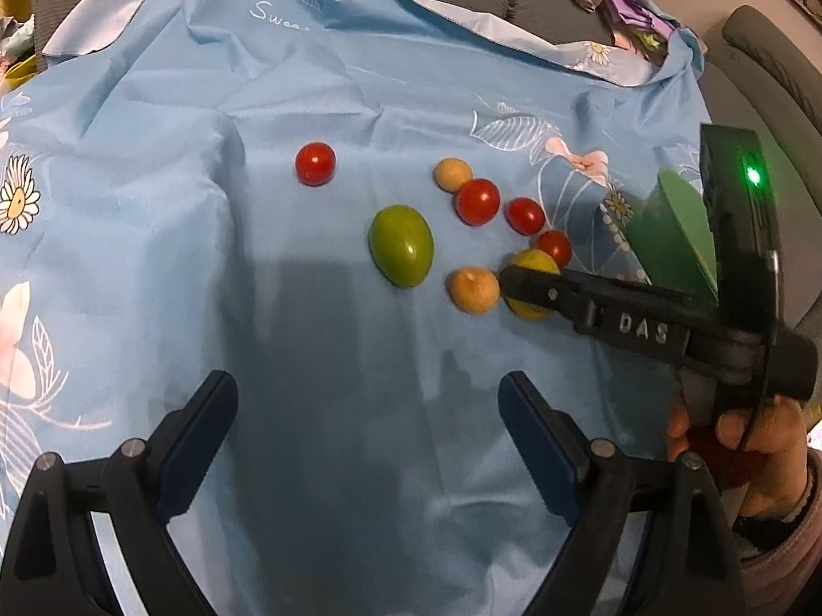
Input: Can you estimate how wide the green fruit located at (400, 242) actually is? [millimeters] Roughly is fine. Reply in plain English.
Output: Somewhere near 34 millimetres.
Input: From the camera, how far is the light blue floral cloth? [millimeters] Roughly is fine. Reply in plain English.
Output: Looks like 157 millimetres.
